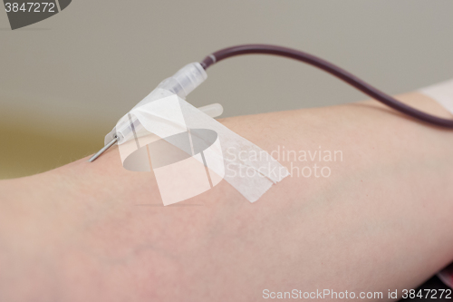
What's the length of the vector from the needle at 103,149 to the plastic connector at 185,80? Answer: 4.0 centimeters
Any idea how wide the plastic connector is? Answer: 0.9 centimeters
